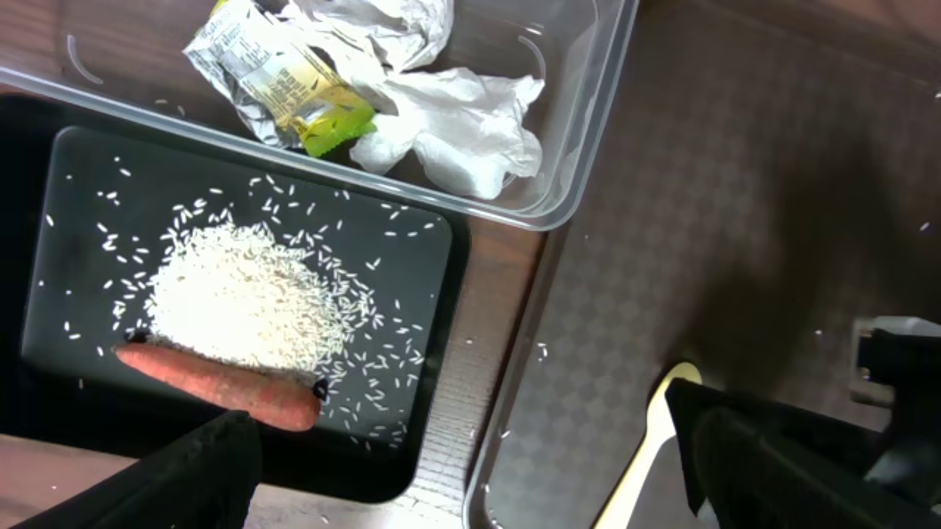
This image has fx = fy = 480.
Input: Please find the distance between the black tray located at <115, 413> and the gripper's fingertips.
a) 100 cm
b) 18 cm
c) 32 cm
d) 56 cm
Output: c) 32 cm
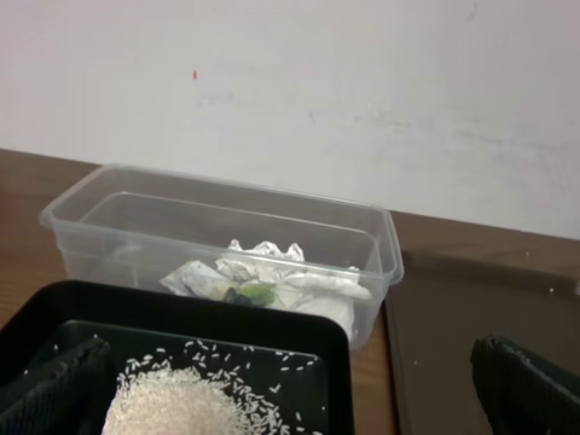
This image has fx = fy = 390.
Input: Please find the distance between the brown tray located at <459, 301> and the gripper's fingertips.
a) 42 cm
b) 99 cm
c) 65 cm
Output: a) 42 cm
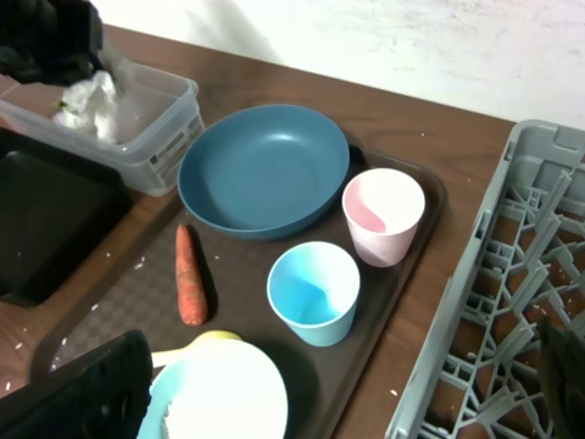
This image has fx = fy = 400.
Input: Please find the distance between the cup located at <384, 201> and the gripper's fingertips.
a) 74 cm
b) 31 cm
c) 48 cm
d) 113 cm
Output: b) 31 cm
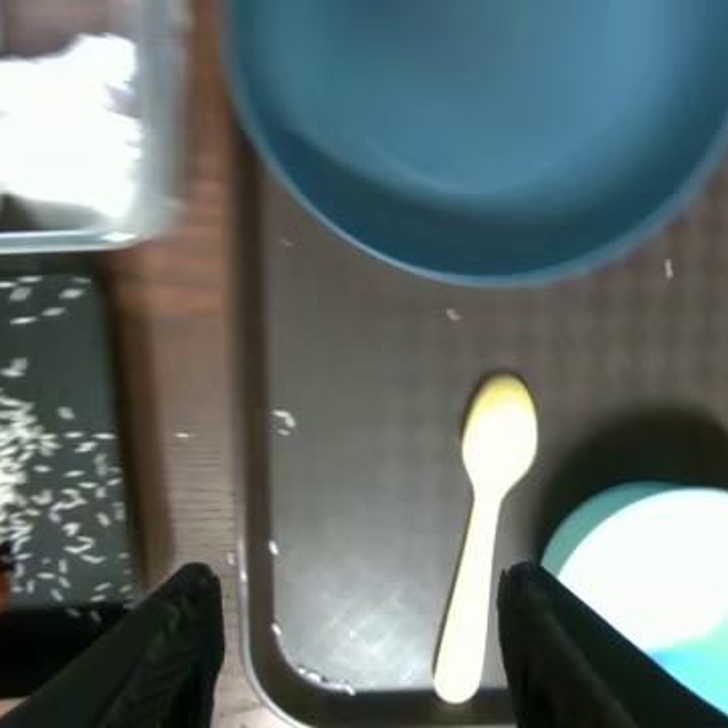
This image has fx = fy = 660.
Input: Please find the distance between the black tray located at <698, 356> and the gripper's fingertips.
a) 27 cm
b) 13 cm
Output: a) 27 cm
